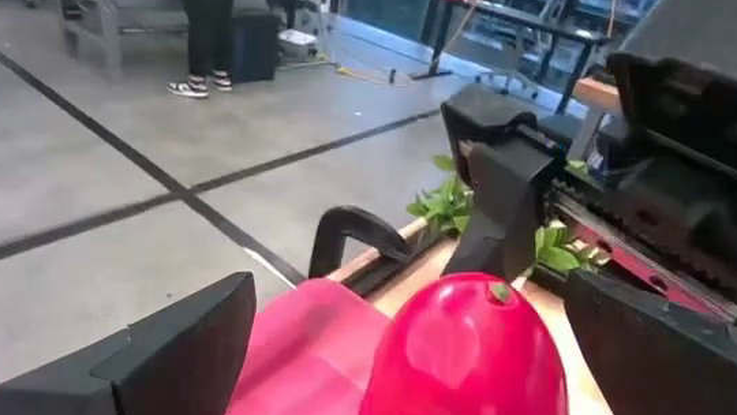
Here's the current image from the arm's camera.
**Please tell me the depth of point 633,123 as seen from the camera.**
130 millimetres.

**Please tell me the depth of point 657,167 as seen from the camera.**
131 millimetres.

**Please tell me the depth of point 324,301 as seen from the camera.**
318 millimetres.

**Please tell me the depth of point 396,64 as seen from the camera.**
4527 millimetres.

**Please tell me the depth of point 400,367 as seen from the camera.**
109 millimetres.

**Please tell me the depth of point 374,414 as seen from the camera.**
117 millimetres.

